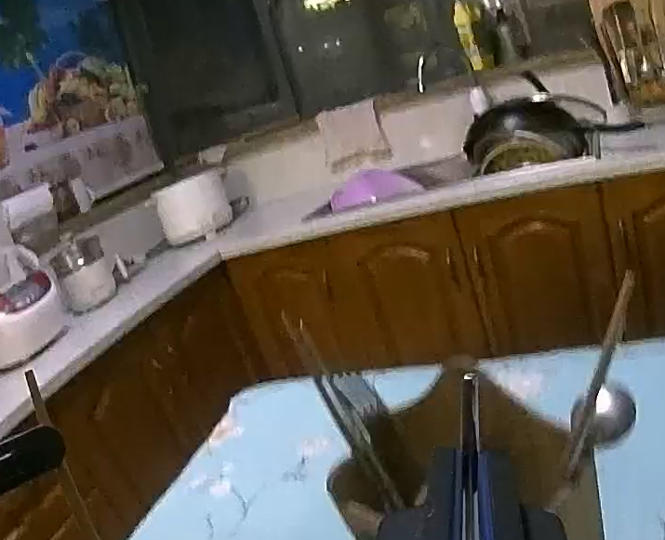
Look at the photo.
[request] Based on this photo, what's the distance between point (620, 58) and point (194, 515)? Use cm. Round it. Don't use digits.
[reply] one hundred forty-six centimetres
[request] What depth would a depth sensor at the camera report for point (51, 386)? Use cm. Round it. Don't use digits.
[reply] one hundred eleven centimetres
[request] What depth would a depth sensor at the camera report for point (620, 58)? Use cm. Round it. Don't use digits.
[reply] one hundred thirty-four centimetres
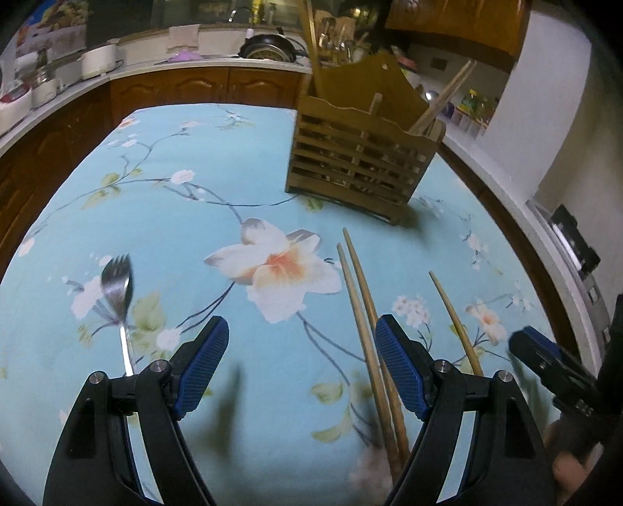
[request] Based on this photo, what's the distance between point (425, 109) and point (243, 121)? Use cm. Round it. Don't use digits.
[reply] thirty-three centimetres
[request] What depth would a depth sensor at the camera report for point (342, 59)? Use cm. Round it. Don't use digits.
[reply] one hundred fifteen centimetres
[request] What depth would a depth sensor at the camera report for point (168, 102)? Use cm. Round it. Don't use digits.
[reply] ninety-four centimetres
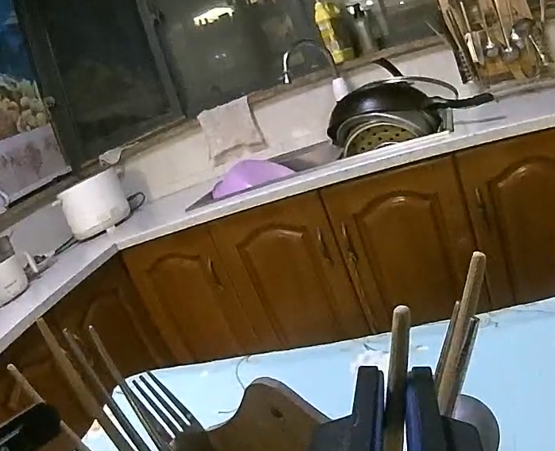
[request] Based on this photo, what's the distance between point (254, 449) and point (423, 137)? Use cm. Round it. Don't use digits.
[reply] one hundred ten centimetres
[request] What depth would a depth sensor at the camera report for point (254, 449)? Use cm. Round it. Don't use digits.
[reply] twenty-three centimetres
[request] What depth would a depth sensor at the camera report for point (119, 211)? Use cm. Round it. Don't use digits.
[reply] one hundred eighty-three centimetres
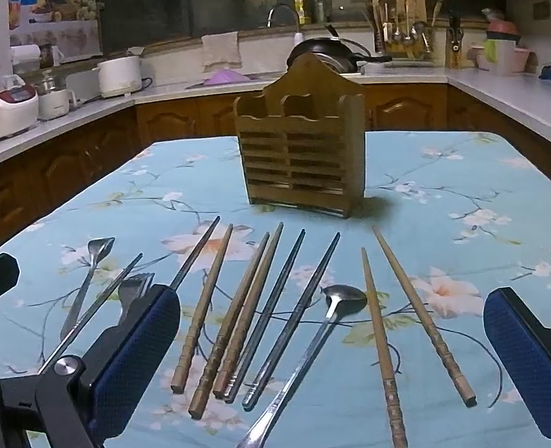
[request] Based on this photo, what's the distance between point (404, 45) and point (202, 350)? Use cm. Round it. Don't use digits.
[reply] one hundred seventy-two centimetres
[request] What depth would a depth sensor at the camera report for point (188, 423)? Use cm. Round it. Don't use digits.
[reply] twenty centimetres
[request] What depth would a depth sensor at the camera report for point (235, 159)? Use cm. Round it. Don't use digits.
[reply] sixty-six centimetres
